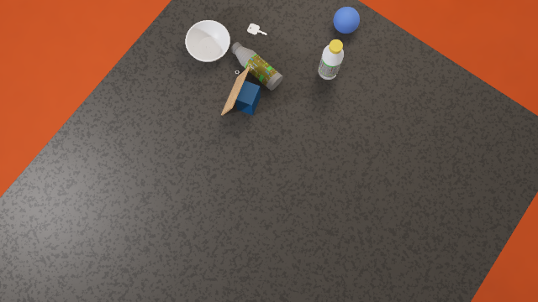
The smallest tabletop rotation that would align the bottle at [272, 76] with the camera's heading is 48 deg.
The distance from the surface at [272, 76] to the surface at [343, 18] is 230 mm.
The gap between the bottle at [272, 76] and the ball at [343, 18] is 189 mm.
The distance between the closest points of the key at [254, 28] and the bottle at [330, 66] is 161 mm.
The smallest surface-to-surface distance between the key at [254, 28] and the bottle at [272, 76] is 49 mm.
